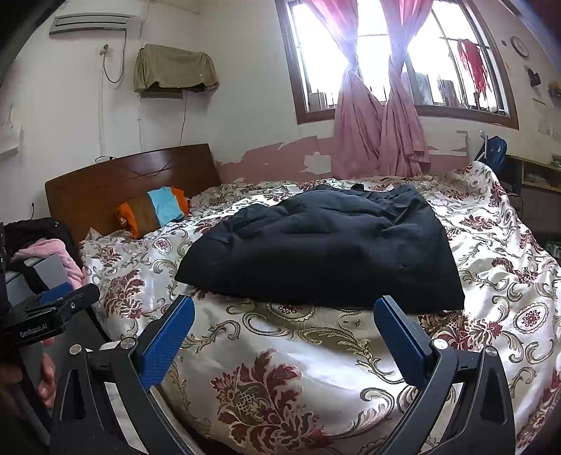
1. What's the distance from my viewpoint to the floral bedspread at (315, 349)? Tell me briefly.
Measured from the camera, the floral bedspread at (315, 349) is 9.7 inches away.
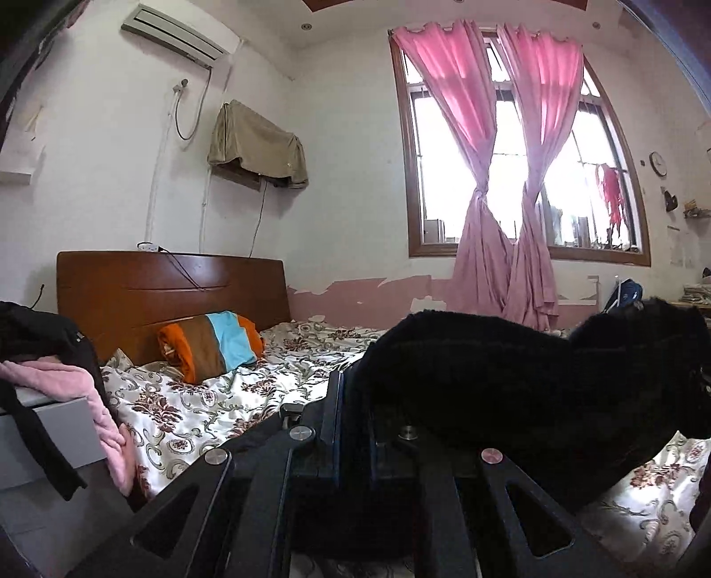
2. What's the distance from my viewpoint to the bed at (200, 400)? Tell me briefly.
Measured from the camera, the bed at (200, 400) is 28.1 inches away.
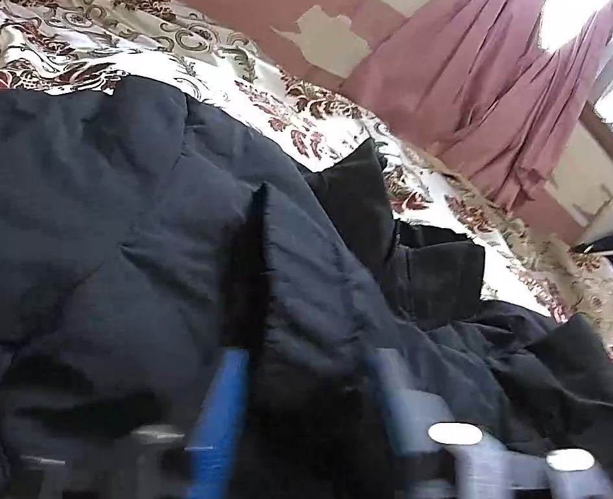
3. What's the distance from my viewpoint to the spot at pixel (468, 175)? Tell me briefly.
Measured from the camera, the spot at pixel (468, 175) is 45.0 inches away.
